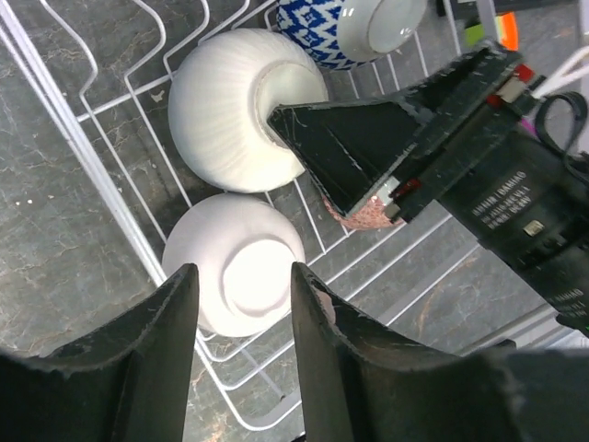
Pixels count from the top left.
**Question:** Which is closer to the fingertips of the gripper in this image, the dish rack at (224, 354) or the plain white bowl at (248, 73)?
**Answer:** the plain white bowl

**Question:** Toward the blue-and-white bowl at (349, 31) in the image: is the dish rack at (224, 354) moved up or down?
**Answer:** up

**Question:** What sideways direction in this view does the blue-and-white bowl at (349, 31) need to be moved for it to be in line with the gripper?
**Answer:** left

